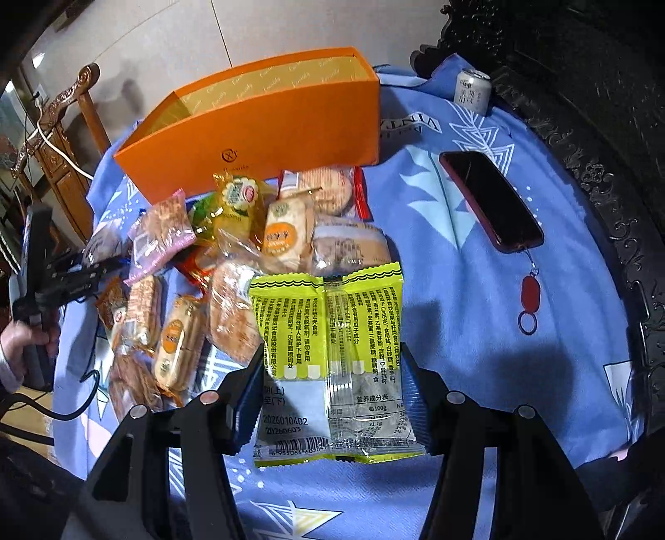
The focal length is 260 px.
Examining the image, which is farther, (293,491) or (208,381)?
(208,381)

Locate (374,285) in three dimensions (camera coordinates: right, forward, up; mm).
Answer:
(17, 109, -1)

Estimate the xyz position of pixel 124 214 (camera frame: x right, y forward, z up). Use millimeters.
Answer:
(-365, 325, 118)

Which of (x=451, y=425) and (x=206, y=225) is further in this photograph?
(x=206, y=225)

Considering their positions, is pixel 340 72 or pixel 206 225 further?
pixel 340 72

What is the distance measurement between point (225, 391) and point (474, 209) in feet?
0.94

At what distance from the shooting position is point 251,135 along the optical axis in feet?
0.77

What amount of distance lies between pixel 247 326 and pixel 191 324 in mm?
79

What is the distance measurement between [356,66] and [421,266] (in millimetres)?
337

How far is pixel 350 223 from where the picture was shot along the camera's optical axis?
19.8 centimetres

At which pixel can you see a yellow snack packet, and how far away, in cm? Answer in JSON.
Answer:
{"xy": [333, 357], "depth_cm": 10.3}

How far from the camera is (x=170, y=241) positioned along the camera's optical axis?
18.9 cm

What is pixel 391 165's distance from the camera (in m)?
0.29

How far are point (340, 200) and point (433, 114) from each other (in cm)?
26.0

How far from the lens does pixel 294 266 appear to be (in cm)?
19.5

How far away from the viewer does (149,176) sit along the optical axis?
25.5 centimetres

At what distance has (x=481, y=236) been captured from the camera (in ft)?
0.77

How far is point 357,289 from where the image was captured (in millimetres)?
110
